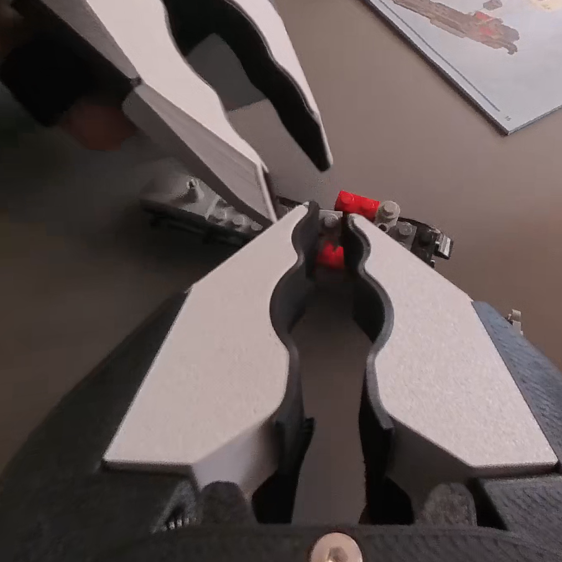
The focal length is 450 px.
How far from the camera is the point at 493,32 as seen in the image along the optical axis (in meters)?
0.245

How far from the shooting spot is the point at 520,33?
243 millimetres

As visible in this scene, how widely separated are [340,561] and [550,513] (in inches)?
1.14

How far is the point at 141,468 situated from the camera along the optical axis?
68mm

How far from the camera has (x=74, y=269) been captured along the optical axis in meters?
0.198

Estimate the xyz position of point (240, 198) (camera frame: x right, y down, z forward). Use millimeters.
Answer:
(-13, -30, 158)

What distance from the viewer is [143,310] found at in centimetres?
18.8

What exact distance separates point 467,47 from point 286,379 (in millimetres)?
248

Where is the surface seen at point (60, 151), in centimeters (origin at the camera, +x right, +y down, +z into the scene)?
(-10.3, -6.4, 22.6)

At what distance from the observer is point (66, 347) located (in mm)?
184

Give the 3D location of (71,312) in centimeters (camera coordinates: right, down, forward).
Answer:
(-8.1, 1.1, 19.0)

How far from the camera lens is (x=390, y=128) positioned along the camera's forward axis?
220mm

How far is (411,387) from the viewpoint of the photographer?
75mm

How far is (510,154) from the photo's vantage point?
207 mm
